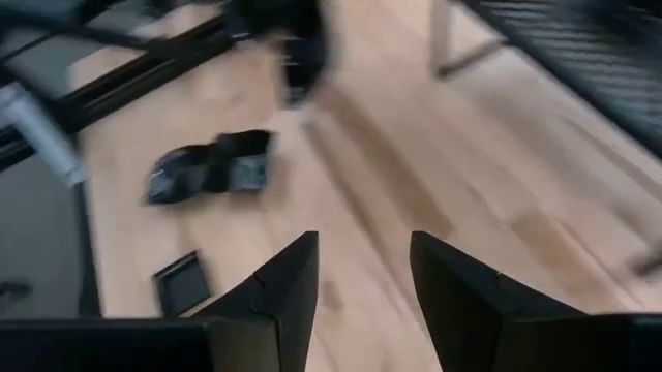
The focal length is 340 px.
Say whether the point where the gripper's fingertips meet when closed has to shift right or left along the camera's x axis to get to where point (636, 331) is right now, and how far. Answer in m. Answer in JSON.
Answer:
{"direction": "right", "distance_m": 0.021}

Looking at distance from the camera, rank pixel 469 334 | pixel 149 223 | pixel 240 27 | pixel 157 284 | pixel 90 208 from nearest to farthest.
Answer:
pixel 469 334 < pixel 157 284 < pixel 149 223 < pixel 90 208 < pixel 240 27

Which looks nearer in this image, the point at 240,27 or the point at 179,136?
the point at 179,136

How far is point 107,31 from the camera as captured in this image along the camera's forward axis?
47.0 cm

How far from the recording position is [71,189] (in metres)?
0.50

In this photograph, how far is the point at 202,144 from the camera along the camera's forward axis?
1.594 feet

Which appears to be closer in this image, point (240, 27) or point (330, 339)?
point (330, 339)

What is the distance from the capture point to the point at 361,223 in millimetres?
383

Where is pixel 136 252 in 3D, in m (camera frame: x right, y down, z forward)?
(-0.259, 0.086, 0.427)

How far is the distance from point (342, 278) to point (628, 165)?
324 millimetres

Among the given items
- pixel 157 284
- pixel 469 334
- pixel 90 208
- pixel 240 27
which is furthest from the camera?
pixel 240 27

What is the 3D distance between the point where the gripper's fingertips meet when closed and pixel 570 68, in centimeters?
25.2

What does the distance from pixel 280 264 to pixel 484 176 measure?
34.9 cm

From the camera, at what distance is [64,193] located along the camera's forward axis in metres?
0.50

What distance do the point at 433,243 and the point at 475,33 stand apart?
1.560ft

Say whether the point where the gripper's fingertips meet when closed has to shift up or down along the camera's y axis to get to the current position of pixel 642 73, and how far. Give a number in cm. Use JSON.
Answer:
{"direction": "up", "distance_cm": 10.1}

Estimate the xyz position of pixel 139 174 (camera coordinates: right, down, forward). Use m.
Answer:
(-0.290, -0.017, 0.486)

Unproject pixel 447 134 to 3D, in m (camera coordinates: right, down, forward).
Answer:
(0.134, -0.063, 0.411)

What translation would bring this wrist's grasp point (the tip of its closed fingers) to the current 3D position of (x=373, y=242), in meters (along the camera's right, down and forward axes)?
(0.029, 0.043, 0.261)

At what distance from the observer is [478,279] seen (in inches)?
2.79

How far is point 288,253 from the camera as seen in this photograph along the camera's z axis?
8.6 centimetres

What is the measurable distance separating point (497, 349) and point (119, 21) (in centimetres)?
85.3

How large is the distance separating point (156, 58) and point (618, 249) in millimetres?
688

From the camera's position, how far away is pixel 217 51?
0.56 meters

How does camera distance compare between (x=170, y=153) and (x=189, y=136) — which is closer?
(x=170, y=153)

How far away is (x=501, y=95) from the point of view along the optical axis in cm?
41.9

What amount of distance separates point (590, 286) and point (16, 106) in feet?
2.41
